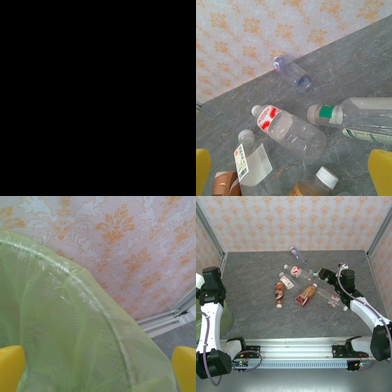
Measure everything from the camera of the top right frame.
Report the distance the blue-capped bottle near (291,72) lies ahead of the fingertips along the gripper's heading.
325mm.

